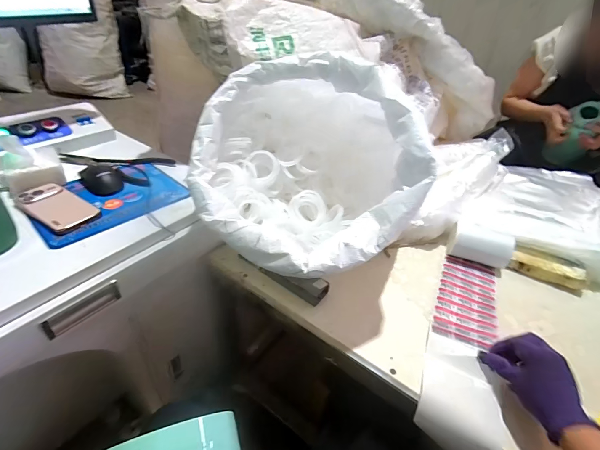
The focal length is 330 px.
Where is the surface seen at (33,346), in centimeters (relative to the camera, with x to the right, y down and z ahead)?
(-37.8, 17.3, 46.3)

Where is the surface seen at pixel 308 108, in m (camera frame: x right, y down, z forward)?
(0.016, -0.233, 0.654)

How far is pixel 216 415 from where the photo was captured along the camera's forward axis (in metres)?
0.31

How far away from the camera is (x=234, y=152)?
598mm

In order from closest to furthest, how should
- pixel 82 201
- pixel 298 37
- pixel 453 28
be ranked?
pixel 82 201 → pixel 298 37 → pixel 453 28

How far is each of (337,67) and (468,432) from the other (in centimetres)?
57.4

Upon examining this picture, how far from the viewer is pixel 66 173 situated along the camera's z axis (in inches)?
26.63

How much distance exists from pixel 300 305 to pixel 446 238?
39.1 centimetres

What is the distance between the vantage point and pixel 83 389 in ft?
3.05

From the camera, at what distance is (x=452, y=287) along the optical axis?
2.146 ft

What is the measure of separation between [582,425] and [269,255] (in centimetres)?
42.7

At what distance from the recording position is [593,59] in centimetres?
127.6

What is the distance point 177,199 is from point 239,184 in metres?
0.15

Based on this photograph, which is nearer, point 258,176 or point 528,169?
point 258,176

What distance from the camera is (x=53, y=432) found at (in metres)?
0.86

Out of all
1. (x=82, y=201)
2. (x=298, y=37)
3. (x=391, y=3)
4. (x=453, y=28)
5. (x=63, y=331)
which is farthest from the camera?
(x=453, y=28)

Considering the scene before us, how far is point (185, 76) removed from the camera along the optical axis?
1.18m

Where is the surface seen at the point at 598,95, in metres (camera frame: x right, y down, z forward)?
(1.189, -0.518, 1.302)

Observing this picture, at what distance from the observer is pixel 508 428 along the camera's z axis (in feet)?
1.48

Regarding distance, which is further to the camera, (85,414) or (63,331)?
(85,414)

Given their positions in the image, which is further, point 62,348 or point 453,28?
point 453,28

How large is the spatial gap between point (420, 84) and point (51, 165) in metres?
0.87

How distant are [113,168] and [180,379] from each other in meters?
0.53
